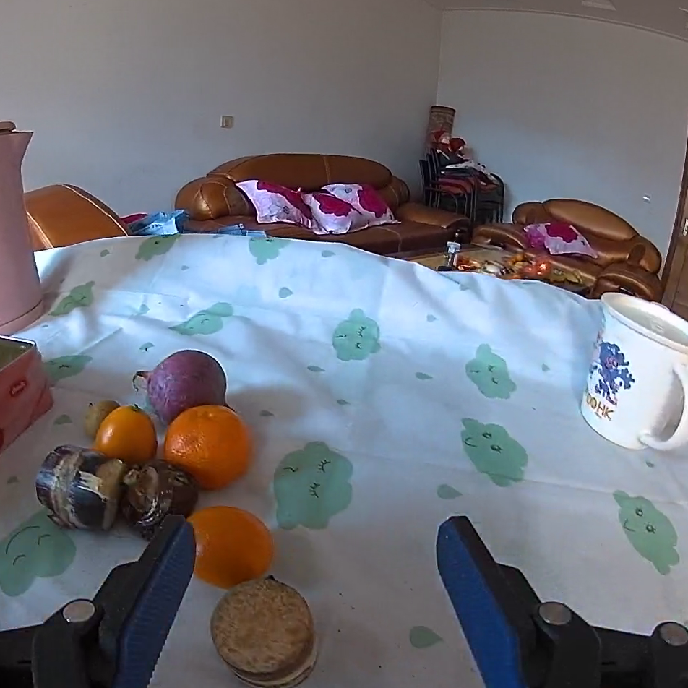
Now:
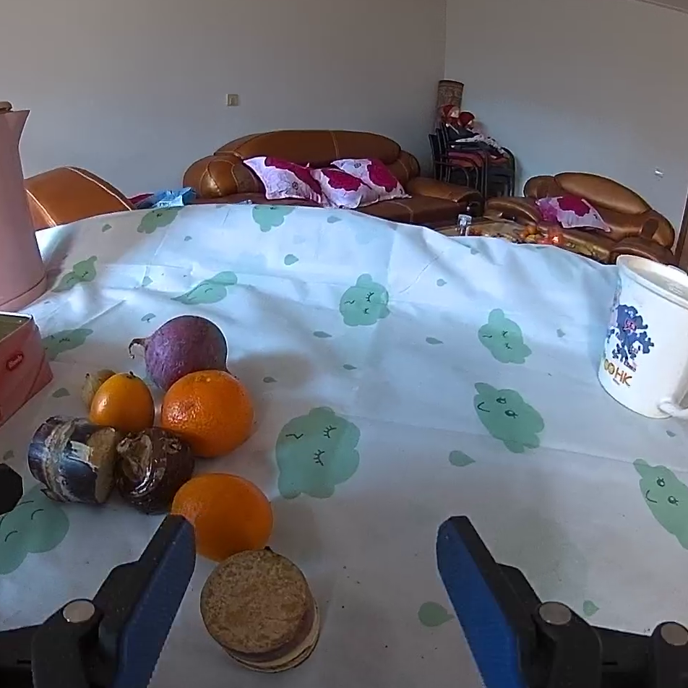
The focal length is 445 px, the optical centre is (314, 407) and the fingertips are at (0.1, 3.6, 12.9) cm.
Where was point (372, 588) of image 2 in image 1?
[366, 613]
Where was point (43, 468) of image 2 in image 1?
[51, 496]
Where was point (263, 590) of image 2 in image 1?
[269, 615]
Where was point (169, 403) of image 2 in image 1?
[172, 436]
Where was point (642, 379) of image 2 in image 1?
[623, 413]
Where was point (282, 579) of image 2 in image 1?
[286, 605]
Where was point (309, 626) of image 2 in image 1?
[310, 649]
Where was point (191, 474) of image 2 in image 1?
[195, 505]
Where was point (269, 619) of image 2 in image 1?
[275, 642]
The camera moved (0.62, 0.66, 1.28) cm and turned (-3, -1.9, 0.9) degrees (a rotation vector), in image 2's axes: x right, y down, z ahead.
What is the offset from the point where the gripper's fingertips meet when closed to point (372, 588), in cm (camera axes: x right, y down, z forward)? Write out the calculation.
Same point in image 1: (366, 613)
Lens distortion: large, but it has little effect on this depth
Corrected for the turn = (366, 613) rotated by (3, 1.9, -0.9) degrees = (383, 585)
Parallax in x = 383 - 372 = 11 px
Pixels from centre = 383 - 314 = 69 px
Depth = (focal length * move right - pixels from centre * move ahead) / parallax = (445 * 0.62 - 69 * 1.28) / 11 = (275.9 - 88.32) / 11 = 187.58 / 11 = 17.1 cm
Right of the camera: about 2.4 cm
Down from the camera: about 7.5 cm
Offset = (right, down, depth) - fingertips = (2.4, 7.5, 17.1) - (0.1, 3.6, 12.9) = (2.3, 3.9, 4.2) cm
Between the fingers? no
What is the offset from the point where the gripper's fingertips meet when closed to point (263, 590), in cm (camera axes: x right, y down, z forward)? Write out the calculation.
Same point in image 1: (269, 615)
Lens distortion: large, but it has little effect on this depth
Corrected for the turn = (269, 615) rotated by (3, 1.9, -0.9) degrees = (288, 587)
Parallax in x = 288 - 263 = 25 px
Pixels from centre = 288 - 314 = -26 px
Depth = (focal length * move right - pixels from centre * move ahead) / parallax = (445 * 0.62 - (-26) * 1.28) / 25 = (275.9 - (-33.28)) / 25 = 309.18 / 25 = 12.4 cm
Right of the camera: about -1.5 cm
Down from the camera: about 5.4 cm
Offset = (right, down, depth) - fingertips = (-1.5, 5.4, 12.4) - (0.1, 3.6, 12.9) = (-1.6, 1.8, -0.5) cm
Between the fingers? maybe
